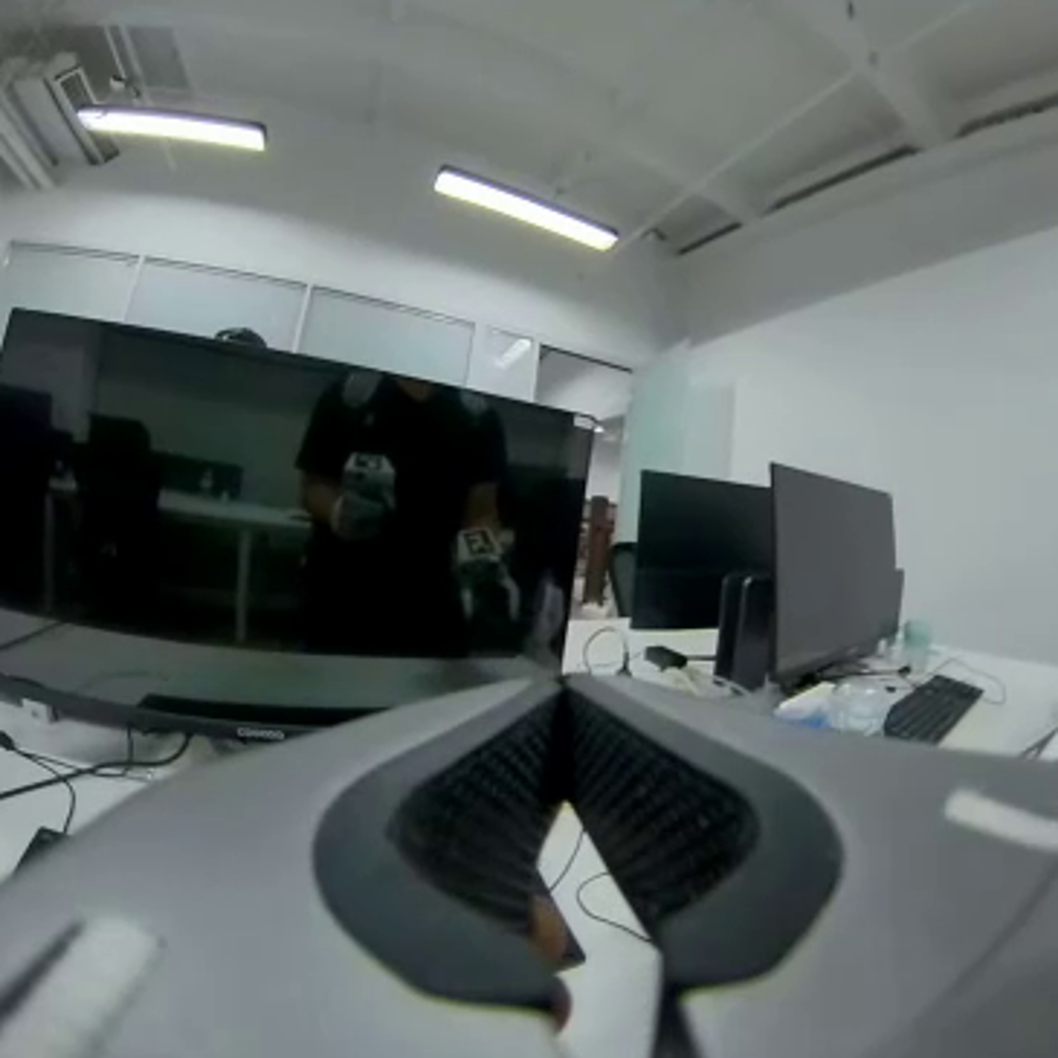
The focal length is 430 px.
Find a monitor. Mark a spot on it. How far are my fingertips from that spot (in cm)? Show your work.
Where the fingertips would meet: at (578, 668), depth ≈ 11.0 cm
Monitor: at (702, 531), depth ≈ 99.8 cm
Forward = object depth - fingertip depth = 99.8 - 11.0 = 88.8 cm
Right of the fingertips ≈ 35.9 cm
Down from the fingertips ≈ 9.8 cm
Distance = sqrt(forward^2 + right^2 + down^2) = sqrt(88.8^2 + 35.9^2 + 9.8^2) = 96.3 cm
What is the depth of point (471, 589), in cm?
42.6
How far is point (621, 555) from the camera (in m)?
1.782
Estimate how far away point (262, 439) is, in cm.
33.9
